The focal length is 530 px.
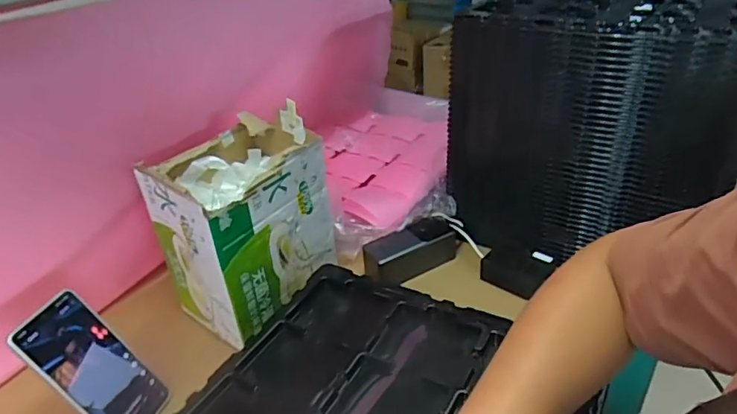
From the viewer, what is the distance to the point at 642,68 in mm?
595

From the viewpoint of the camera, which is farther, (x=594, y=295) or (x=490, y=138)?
(x=490, y=138)

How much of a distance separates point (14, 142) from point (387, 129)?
63.4 centimetres

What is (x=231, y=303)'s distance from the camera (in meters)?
0.605

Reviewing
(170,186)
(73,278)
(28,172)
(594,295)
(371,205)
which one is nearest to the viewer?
(594,295)

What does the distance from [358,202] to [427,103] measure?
1.149ft

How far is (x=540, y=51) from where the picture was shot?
2.558 feet

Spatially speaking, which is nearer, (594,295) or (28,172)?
(594,295)

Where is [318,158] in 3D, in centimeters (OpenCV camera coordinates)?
(-6.1, -6.0, 65.4)

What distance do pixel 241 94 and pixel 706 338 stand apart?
1023mm

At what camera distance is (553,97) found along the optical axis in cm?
86.6

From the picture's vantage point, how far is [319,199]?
68.2 centimetres

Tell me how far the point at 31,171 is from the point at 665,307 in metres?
0.662

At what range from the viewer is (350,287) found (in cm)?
63.6

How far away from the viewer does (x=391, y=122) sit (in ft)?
3.528

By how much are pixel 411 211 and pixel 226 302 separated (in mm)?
308

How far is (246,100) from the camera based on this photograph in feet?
3.875

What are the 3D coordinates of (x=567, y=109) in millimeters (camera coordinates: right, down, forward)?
(334, -164, 883)

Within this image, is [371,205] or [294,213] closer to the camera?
[294,213]

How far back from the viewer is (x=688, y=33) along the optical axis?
1.842 feet

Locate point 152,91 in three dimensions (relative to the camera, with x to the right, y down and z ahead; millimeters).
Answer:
(-463, -246, 1128)

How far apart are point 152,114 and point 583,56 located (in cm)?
88.7

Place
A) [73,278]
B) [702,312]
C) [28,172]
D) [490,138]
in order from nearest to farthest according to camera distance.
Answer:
[702,312]
[28,172]
[73,278]
[490,138]
